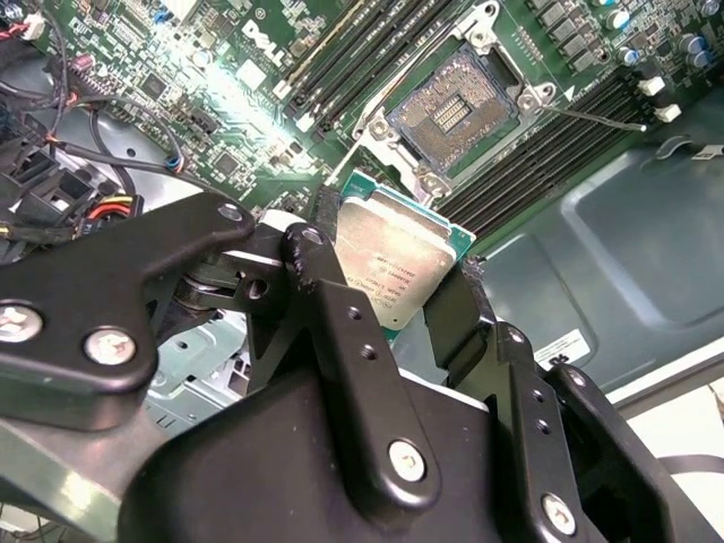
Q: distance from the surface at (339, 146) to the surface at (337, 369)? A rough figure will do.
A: About 22 centimeters
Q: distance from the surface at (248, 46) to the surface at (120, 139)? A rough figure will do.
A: About 11 centimeters
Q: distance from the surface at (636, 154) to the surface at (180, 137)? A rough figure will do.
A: About 28 centimeters
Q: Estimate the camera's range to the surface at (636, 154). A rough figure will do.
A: About 27 centimeters
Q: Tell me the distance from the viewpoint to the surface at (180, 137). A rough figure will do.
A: About 27 centimeters
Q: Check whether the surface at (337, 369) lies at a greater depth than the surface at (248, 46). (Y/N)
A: N
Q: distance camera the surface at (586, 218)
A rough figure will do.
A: About 27 centimeters
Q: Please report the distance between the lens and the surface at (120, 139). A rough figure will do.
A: About 29 centimeters
